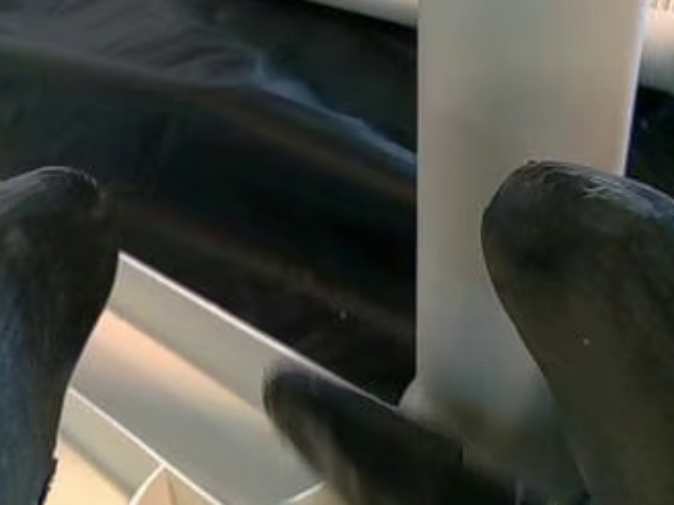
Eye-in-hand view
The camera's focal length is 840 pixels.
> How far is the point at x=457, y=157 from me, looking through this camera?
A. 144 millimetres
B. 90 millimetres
A
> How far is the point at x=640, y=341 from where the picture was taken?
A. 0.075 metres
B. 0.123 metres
A
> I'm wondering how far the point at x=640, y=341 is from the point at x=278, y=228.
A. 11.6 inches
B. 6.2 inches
A
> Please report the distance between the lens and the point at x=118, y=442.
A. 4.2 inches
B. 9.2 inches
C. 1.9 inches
B
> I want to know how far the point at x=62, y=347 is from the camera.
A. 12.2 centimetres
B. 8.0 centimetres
B
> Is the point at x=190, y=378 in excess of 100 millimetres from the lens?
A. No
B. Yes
B
